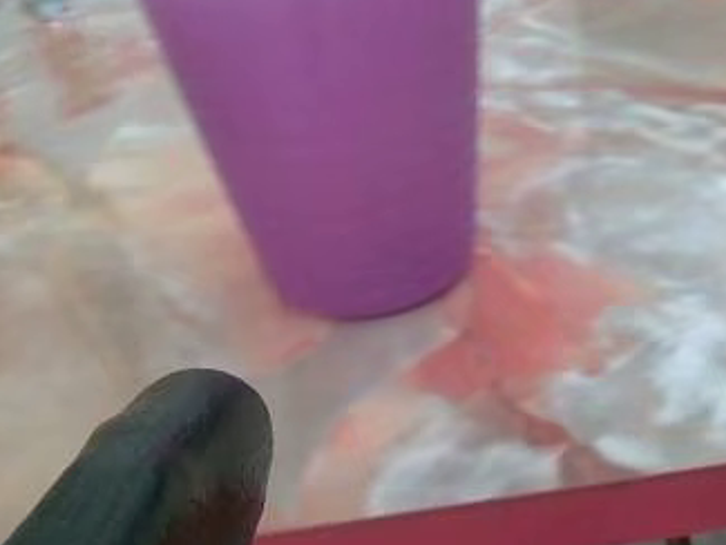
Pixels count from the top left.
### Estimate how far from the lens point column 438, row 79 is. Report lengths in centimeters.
20.1 cm.

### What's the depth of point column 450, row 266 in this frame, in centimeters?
22.9 cm.

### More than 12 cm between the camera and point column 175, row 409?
No.

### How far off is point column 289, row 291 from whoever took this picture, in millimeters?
232 mm.

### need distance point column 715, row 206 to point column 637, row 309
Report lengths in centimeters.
5.4 cm.

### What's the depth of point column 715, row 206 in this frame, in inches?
9.5 in.

